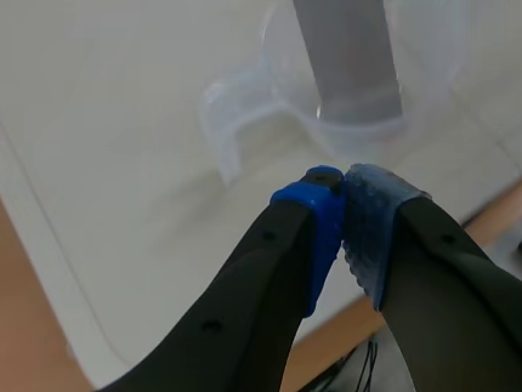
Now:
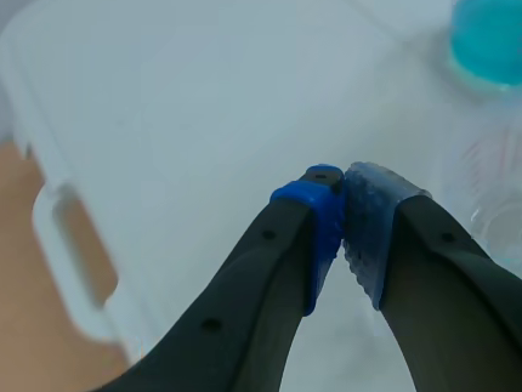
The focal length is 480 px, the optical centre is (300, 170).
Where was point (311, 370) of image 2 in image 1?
[167, 213]
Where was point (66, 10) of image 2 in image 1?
out of view
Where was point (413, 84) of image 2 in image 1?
out of view
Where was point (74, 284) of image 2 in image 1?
out of view
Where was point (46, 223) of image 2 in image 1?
out of view
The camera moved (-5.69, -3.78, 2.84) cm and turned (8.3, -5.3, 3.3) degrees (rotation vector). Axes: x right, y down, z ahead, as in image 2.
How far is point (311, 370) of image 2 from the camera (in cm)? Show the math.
Match in image 1: (167, 213)
Lens distortion: small
Without the rotation = (167, 213) rotated by (-8.3, 5.3, -3.3) degrees = (216, 289)
Shift in x = 216 - 311 = -95 px
Pixels from centre = 216 - 300 = -84 px
Depth = (focal length * move right - pixels from centre * move ahead) / shift = (480 * (-5.69) - (-84) * 2.84) / (-95) = (-2731.2 - (-238.56)) / (-95) = -2492.64 / (-95) = 26.2 cm
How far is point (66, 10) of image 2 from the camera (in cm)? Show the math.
Match in image 1: out of view, so can't triangulate
Depth: about 44.8 cm
